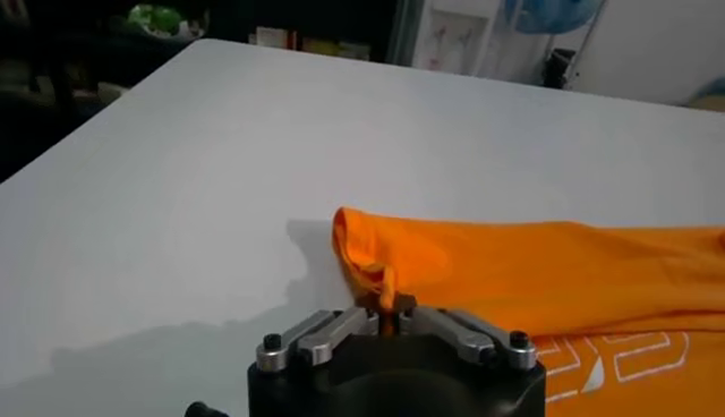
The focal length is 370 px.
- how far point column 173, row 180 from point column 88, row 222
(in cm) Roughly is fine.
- 6 cm
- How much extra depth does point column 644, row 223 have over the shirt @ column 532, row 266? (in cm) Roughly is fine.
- 6 cm
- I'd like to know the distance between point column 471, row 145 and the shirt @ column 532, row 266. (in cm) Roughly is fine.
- 17 cm
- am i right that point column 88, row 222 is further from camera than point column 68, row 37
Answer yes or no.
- no
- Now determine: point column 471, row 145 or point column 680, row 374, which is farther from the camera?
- point column 471, row 145
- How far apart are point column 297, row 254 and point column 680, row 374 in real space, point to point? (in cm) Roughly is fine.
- 26 cm
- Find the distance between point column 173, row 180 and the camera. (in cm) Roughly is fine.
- 28 cm
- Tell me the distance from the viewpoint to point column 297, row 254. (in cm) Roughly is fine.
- 24 cm
